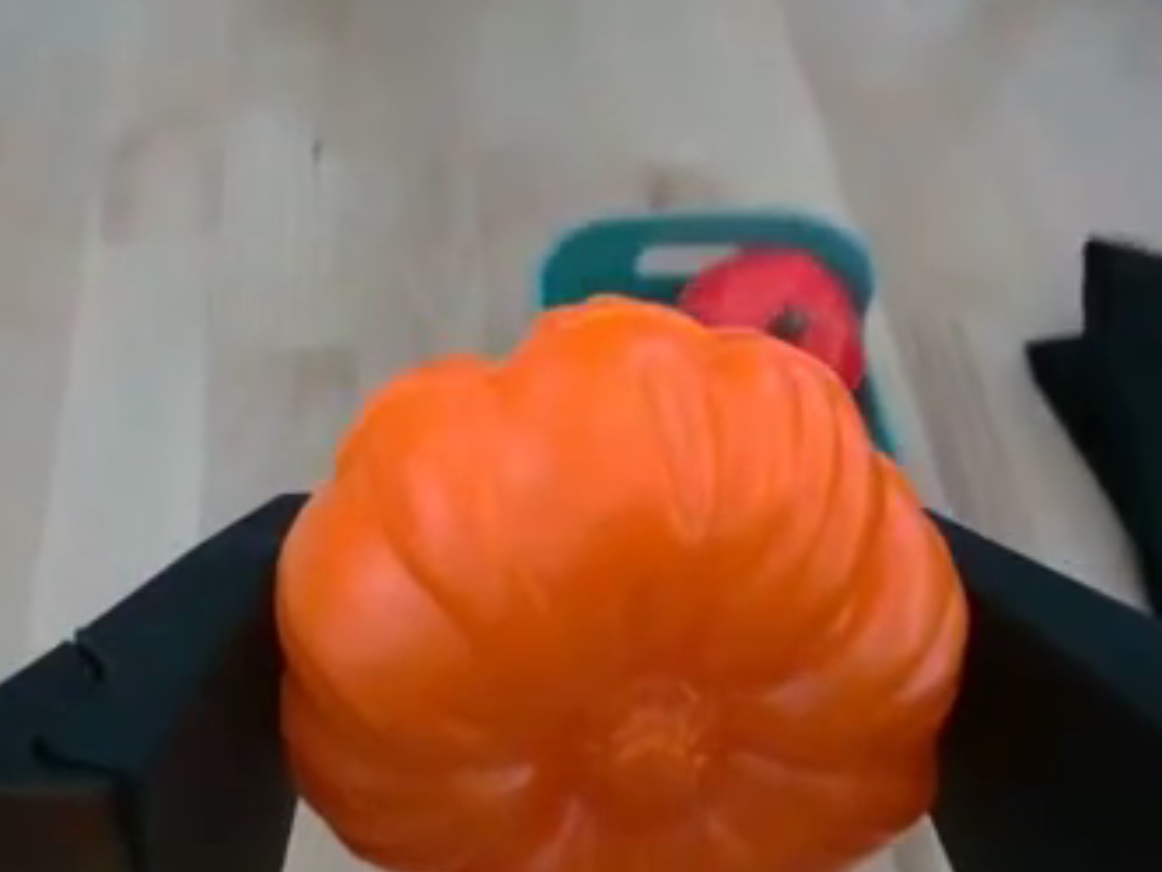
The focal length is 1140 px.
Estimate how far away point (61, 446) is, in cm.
35.6
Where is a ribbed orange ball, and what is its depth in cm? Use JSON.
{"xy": [617, 639], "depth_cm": 7.2}
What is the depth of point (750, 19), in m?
0.492
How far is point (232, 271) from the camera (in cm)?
39.9
